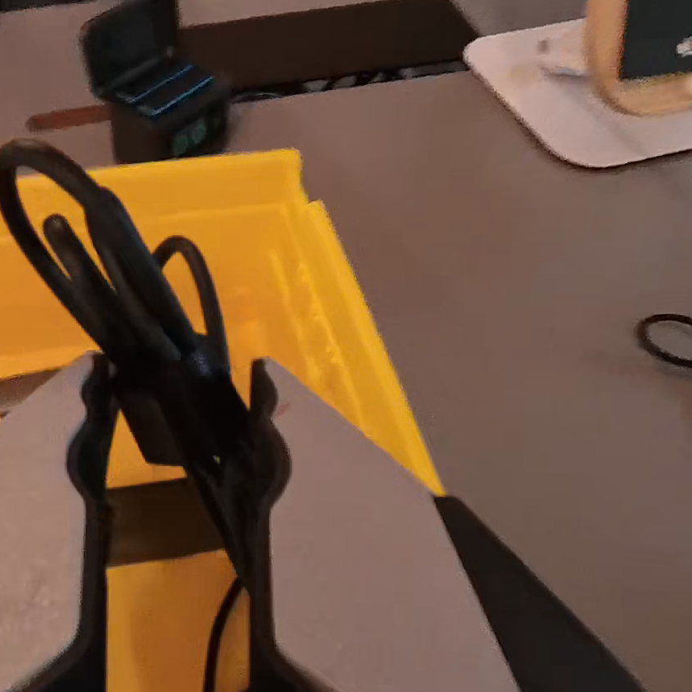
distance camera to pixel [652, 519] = 14 inches.
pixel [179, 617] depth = 10 inches.
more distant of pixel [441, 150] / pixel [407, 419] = Pixel [441, 150].
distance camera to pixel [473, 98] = 22 inches.
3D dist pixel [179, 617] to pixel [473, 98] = 17 inches.
